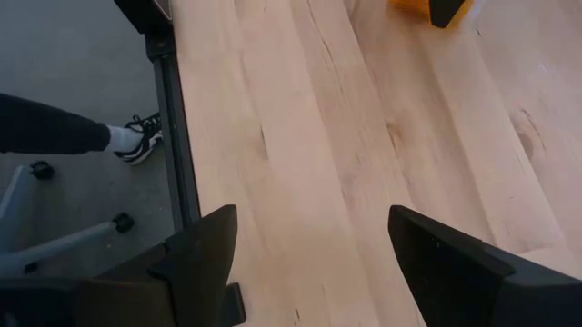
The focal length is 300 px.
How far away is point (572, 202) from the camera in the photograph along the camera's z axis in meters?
0.201

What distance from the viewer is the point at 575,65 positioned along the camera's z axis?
8.91 inches

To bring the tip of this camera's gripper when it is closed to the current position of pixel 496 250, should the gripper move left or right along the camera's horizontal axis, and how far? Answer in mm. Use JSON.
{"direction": "right", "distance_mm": 40}

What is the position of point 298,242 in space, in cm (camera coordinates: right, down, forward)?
(0.7, 5.3, 20.0)

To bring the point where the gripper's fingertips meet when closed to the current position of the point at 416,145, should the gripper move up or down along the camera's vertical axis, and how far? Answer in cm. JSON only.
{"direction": "up", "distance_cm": 3.3}

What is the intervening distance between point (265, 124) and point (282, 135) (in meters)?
0.016

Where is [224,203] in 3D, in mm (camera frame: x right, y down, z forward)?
(-45, 27, 208)

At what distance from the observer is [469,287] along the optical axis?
67mm

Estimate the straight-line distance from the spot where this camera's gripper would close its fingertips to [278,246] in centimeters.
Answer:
9.9

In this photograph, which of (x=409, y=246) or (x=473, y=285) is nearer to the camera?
(x=473, y=285)

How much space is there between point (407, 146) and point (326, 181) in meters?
0.066

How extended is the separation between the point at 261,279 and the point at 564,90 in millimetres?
265

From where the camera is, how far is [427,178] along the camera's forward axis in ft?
0.684

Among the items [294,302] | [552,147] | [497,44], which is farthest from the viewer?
[497,44]

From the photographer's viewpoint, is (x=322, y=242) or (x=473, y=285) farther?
(x=322, y=242)

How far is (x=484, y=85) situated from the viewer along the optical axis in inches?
8.86

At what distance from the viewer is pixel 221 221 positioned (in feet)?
0.290

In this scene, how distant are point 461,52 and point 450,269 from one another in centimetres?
22.0

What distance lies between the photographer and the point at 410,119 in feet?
0.722

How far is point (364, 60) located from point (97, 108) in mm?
1090

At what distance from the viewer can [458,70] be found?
22.9 cm

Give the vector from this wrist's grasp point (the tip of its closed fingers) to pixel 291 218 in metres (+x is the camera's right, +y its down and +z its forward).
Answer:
(-0.008, 0.018, 0.095)

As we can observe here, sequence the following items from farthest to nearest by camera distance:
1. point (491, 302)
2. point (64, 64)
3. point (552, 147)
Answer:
point (64, 64) > point (552, 147) > point (491, 302)

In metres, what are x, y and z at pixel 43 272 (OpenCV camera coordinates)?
(-0.768, 0.338, 0.913)

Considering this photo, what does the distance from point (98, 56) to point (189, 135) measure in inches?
44.68

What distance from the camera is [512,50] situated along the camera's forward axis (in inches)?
9.12

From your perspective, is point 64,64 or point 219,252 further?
point 64,64
